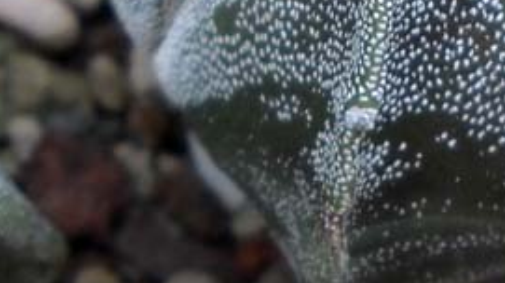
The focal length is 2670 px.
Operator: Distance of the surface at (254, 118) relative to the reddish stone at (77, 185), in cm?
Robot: 5.4 centimetres
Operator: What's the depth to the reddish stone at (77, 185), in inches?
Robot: 11.4 inches
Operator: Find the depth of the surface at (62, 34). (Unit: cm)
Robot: 29.6 centimetres
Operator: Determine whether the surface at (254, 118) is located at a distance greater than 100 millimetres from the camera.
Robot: yes
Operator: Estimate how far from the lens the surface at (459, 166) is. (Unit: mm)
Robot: 234 millimetres
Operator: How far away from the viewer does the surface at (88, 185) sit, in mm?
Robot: 288 millimetres
